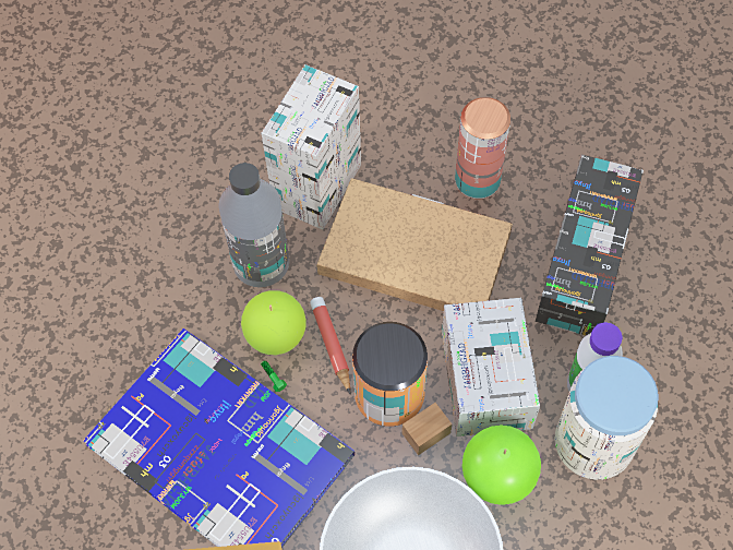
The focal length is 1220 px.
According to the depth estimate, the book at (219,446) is 4.1 feet from the camera.
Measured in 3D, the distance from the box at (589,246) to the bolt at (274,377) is 1.2 feet.
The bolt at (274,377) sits 4.2 feet from the camera.
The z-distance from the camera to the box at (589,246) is 4.3 feet.
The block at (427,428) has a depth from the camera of 4.1 feet.
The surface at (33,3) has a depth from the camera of 5.0 feet.
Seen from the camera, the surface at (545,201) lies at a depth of 4.6 feet.
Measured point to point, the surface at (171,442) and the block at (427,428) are 0.9 feet apart.
